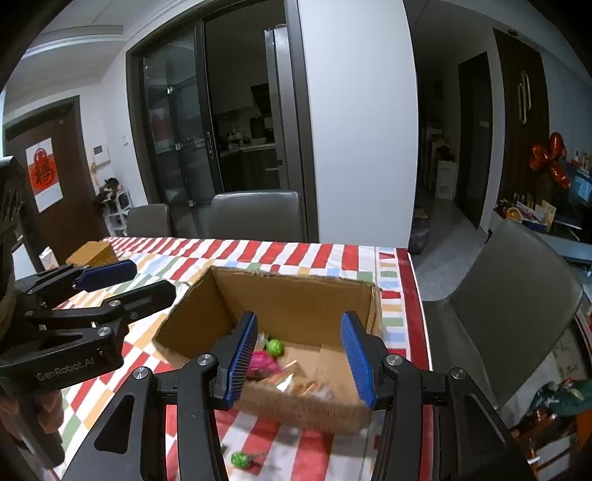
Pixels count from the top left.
more remote of the spot at x=185, y=237 and the spot at x=424, y=171 = the spot at x=424, y=171
Distance (the spot at x=235, y=418, the spot at x=109, y=209) = 2.40 meters
estimated depth of the spot at x=433, y=195 = 3.00 meters
